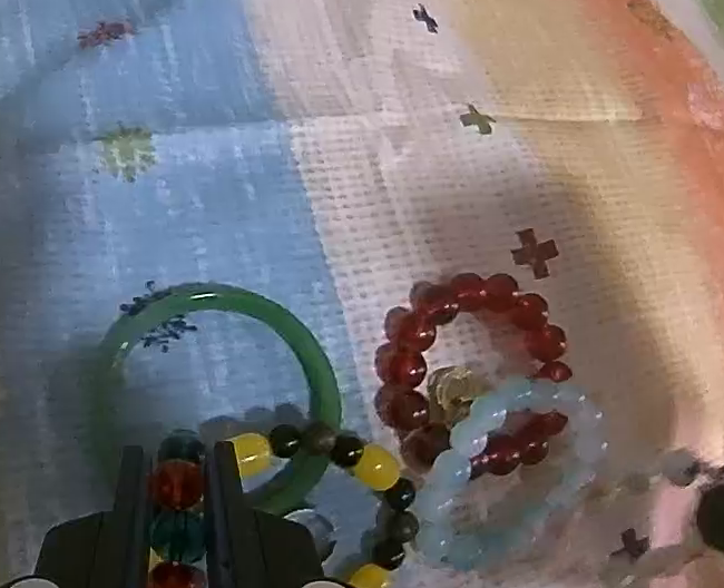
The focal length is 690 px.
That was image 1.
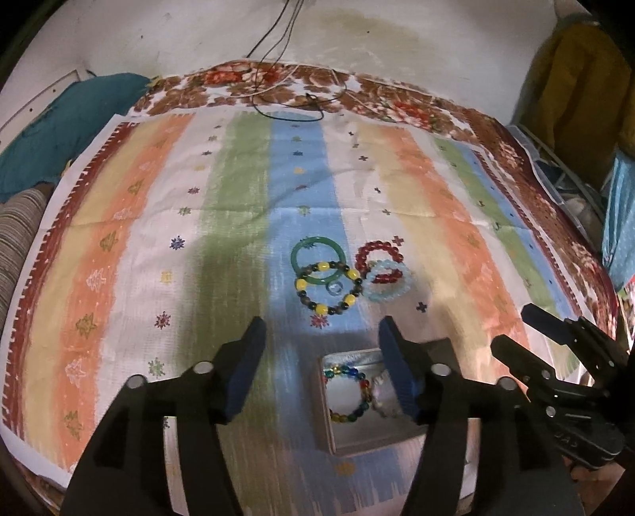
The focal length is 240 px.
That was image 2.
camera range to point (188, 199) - 13.6 in
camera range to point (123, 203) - 12.4 in
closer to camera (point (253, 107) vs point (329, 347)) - Point (329, 347)
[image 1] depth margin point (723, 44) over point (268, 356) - 8.7 in
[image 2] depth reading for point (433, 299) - 12.8 in
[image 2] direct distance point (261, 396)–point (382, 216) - 12.8 in
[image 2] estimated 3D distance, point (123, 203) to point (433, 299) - 21.2 in
